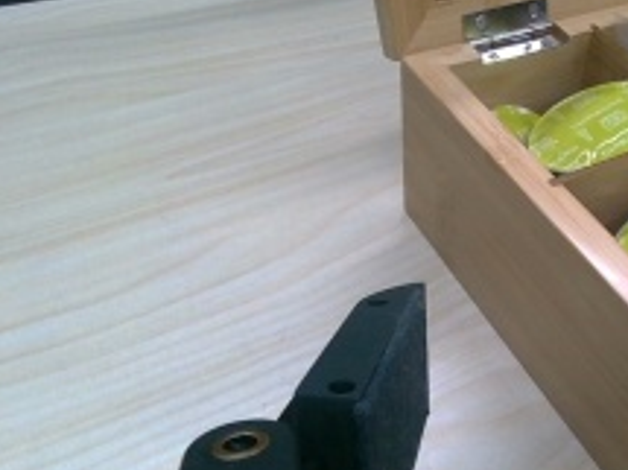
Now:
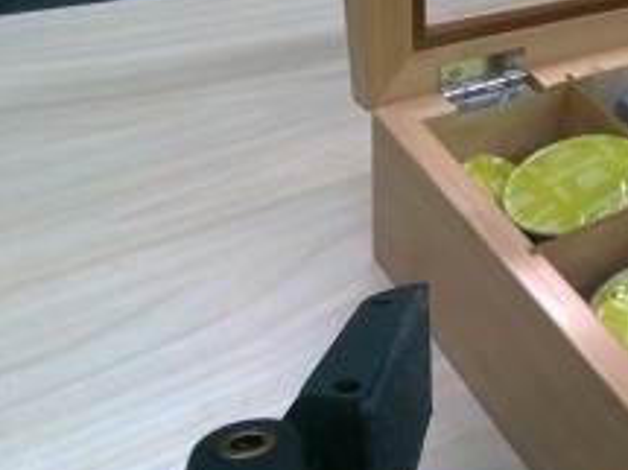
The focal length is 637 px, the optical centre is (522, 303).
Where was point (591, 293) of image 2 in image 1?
[617, 228]
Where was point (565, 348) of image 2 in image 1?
[584, 272]
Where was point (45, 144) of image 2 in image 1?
[100, 110]
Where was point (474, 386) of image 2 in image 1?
[501, 328]
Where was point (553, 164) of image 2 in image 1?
[578, 110]
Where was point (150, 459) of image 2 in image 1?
[195, 390]
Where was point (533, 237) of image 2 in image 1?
[557, 174]
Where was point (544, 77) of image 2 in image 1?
[569, 27]
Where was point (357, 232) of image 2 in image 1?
[390, 187]
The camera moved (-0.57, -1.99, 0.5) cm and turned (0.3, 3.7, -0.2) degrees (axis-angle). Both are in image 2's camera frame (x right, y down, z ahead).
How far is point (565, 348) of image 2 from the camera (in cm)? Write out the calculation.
Same point in image 1: (584, 272)
Lens distortion: small
Corrected for the turn = (584, 272) rotated by (-0.3, -3.7, 0.2) degrees = (543, 276)
Shift in y = 276 - 348 = -72 px
Pixels from centre = 276 - 303 = -27 px
Depth = (focal length × move down - pixels from centre × move ahead) / shift = (637 × (-1.99) - (-27) × 0.5) / (-72) = (-1267.63 - (-13.5)) / (-72) = -1254.13 / (-72) = 17.4 cm
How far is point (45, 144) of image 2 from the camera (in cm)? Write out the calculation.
Same point in image 1: (100, 110)
Lens distortion: too large to triangulate
Depth ≈ 28.3 cm
